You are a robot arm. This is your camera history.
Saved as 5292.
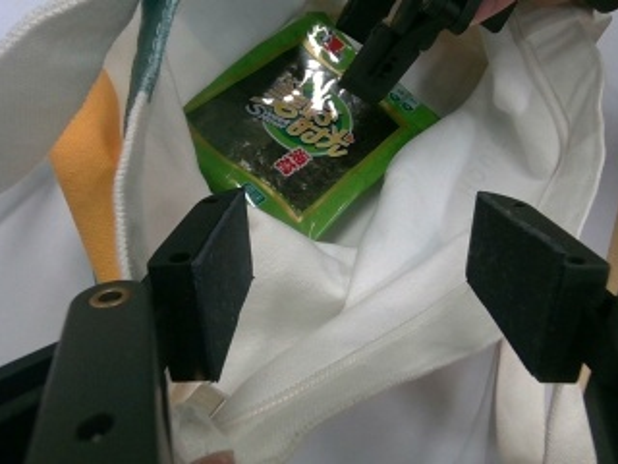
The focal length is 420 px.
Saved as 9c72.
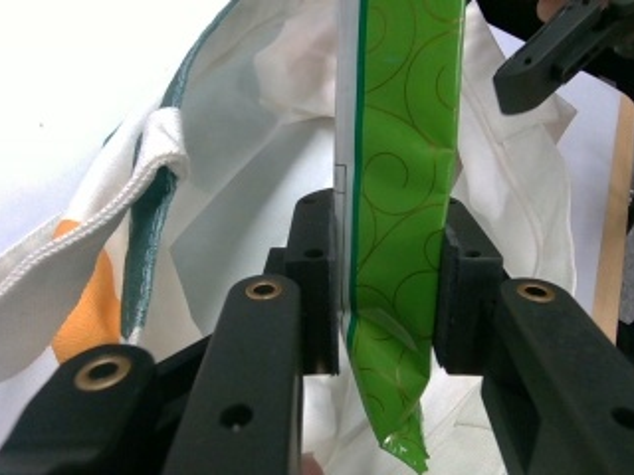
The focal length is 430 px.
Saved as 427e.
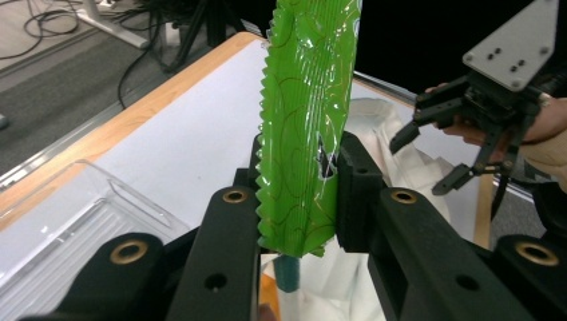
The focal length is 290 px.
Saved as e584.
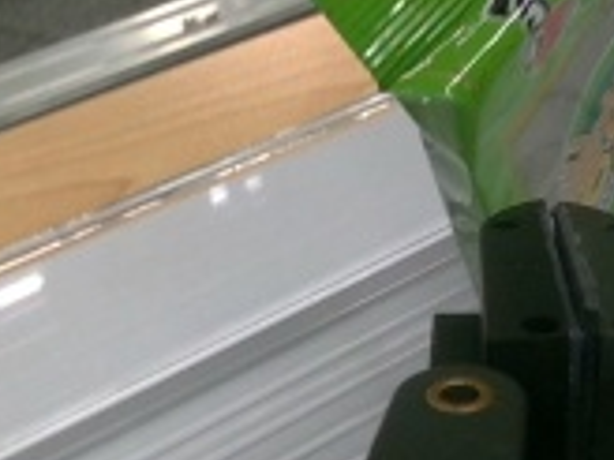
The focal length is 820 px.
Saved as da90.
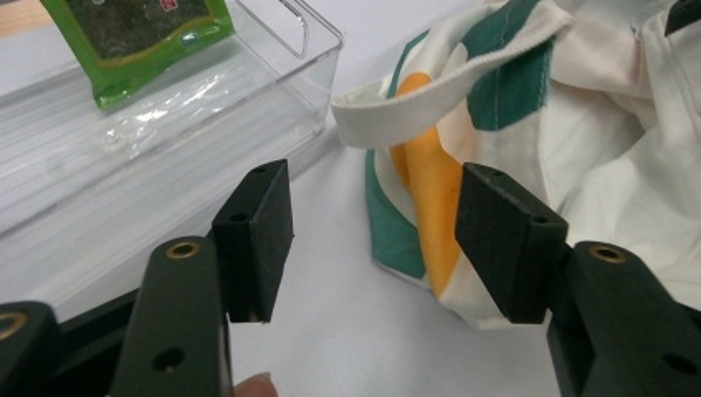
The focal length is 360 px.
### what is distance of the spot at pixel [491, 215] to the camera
9.3 centimetres

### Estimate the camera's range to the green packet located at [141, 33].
23.6 centimetres

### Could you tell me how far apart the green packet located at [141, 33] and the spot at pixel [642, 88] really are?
39.1 centimetres

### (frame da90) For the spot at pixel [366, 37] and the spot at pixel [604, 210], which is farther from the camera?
the spot at pixel [366, 37]

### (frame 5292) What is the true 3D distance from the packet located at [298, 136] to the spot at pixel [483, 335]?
13.8 centimetres

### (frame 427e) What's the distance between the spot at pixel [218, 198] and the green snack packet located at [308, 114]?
3.3 centimetres

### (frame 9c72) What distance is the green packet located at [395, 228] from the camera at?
8.8 centimetres

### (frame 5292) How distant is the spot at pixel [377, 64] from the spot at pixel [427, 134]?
4.8 centimetres

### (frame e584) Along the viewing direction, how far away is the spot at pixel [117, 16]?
124.0 centimetres

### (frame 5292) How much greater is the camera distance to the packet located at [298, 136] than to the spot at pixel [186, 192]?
7.7 centimetres

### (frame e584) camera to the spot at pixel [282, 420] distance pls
22.8 centimetres

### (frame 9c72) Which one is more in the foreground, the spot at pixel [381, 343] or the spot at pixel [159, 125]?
the spot at pixel [381, 343]

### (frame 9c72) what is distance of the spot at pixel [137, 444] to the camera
5.7 centimetres

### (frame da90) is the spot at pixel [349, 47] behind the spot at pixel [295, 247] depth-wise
yes

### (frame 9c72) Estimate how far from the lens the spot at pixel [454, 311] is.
8.3 centimetres

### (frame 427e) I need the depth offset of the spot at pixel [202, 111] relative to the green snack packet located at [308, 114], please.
40.0 centimetres

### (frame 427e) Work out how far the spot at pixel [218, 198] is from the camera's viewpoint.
7.7 centimetres

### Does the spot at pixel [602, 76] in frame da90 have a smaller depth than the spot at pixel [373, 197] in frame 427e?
no

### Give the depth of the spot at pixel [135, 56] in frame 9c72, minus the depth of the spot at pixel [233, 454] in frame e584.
10.1 centimetres

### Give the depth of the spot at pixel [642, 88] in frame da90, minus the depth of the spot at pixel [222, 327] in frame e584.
5.6 centimetres

